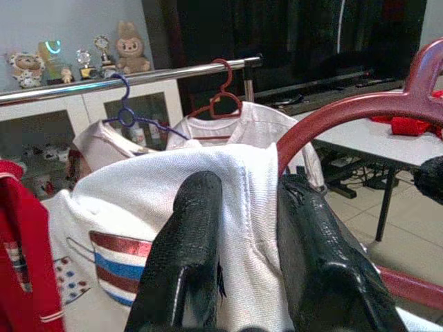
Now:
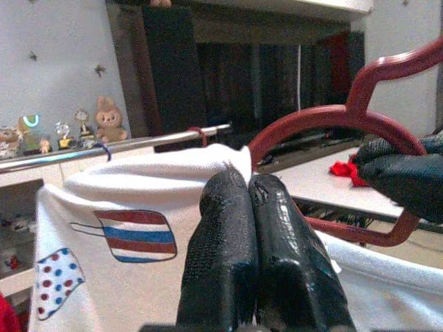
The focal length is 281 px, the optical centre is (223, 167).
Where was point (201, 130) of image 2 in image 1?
[227, 63]
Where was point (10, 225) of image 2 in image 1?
[41, 153]
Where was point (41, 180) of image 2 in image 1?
[65, 111]
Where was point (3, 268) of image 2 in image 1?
[40, 191]
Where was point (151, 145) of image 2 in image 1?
[174, 78]
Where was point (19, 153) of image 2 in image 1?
[42, 82]
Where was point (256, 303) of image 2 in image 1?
on the gripper
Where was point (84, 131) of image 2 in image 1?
[106, 60]
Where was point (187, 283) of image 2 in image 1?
on the gripper
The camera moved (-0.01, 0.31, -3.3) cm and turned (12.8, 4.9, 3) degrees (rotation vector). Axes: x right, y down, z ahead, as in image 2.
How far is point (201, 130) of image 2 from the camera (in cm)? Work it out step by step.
Match in image 1: (227, 63)
Lens distortion: small
Corrected for the turn = (227, 63) rotated by (-12.8, -4.9, -3) degrees = (200, 130)
Parallax in x = 200 − 201 = -1 px, too small to triangulate
Estimated depth ≈ 77.3 cm
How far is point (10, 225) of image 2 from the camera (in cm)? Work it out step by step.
Match in image 1: (41, 153)
Lens distortion: small
Corrected for the turn = (41, 153) rotated by (-12.8, -4.9, -3) degrees = (2, 229)
Parallax in x = 2 − 10 = -8 px, too small to triangulate
Estimated depth ≈ 95.4 cm
